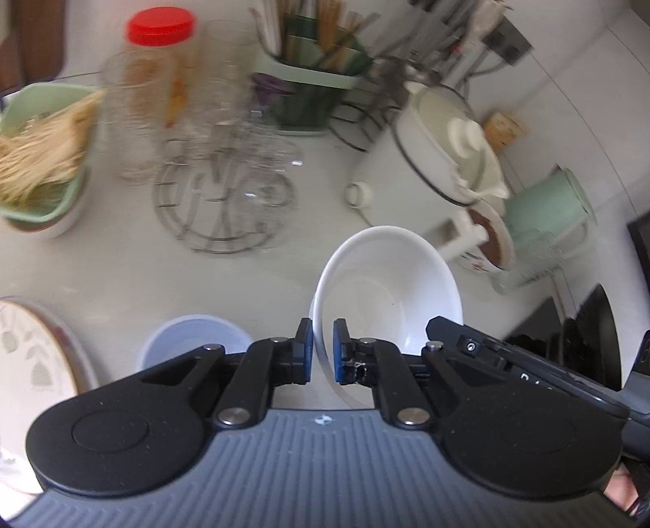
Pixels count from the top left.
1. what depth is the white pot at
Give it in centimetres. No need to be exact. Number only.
33
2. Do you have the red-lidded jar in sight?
Yes.
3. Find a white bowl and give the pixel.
[390, 284]
